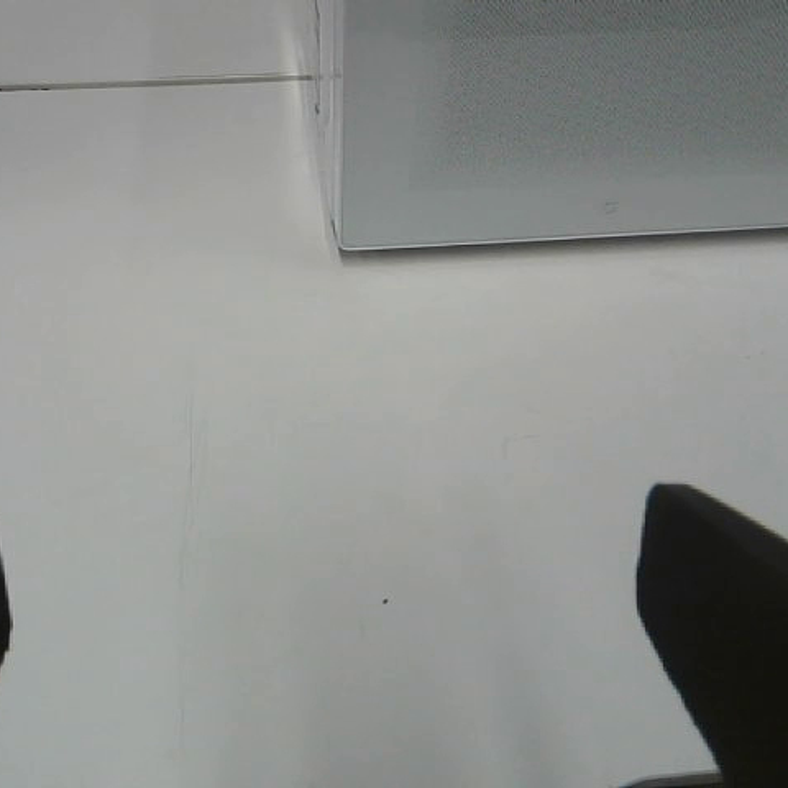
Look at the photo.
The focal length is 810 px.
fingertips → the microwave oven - 39.4 cm.
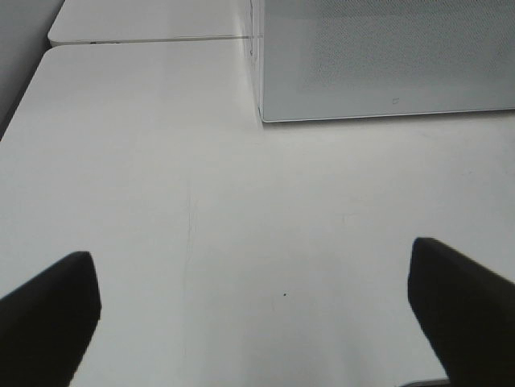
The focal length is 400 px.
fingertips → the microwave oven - 39.2 cm.
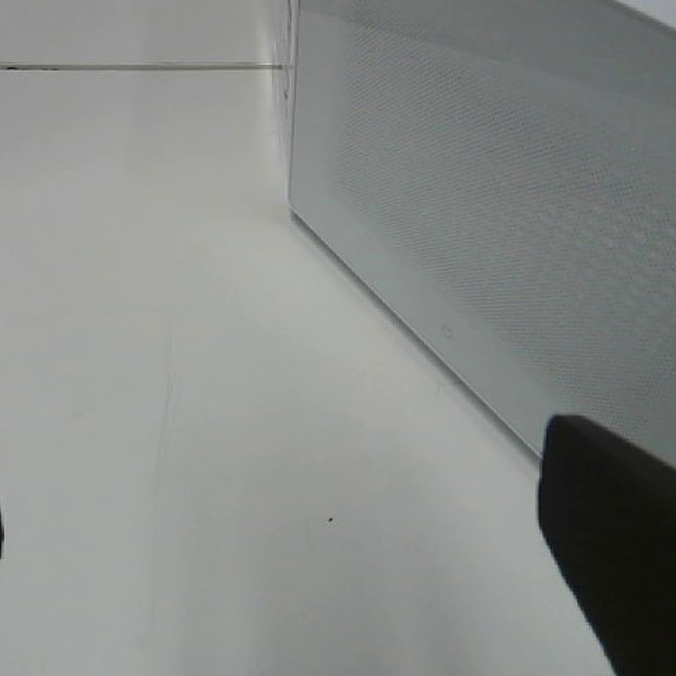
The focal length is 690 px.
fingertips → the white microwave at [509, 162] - 25.6 cm.
